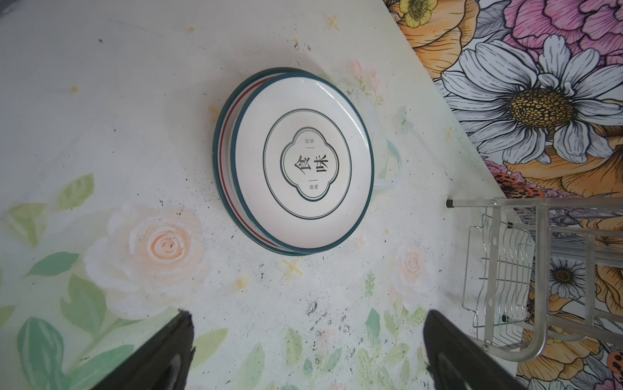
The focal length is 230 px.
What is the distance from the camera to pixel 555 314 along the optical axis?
2.320ft

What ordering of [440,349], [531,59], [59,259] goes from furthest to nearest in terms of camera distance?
[531,59] > [59,259] > [440,349]

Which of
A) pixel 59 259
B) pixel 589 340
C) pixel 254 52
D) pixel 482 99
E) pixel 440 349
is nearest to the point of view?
pixel 440 349

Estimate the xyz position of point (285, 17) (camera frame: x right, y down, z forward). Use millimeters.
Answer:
(-33, -210, 296)

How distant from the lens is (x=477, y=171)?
0.566 m

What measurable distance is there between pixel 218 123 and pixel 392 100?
307 mm

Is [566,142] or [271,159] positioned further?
[566,142]

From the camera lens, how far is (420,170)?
44.2 centimetres

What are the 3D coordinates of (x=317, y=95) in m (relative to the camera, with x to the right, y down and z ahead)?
(0.007, -0.107, 0.267)

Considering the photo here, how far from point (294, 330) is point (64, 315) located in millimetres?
214

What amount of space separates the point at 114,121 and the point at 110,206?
0.225 ft

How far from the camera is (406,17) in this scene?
40.6cm

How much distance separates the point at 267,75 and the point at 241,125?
0.213ft

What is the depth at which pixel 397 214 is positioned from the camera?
0.403m

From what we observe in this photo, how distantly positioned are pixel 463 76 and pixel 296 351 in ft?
1.715

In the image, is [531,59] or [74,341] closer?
[74,341]

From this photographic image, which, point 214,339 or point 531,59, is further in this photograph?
point 531,59

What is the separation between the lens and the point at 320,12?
326mm

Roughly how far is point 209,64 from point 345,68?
194 mm

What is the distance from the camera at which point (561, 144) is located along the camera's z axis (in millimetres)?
476

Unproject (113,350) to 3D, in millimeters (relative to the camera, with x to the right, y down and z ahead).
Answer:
(-168, 123, 200)

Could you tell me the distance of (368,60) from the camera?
0.375m

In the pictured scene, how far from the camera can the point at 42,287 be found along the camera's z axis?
0.178m
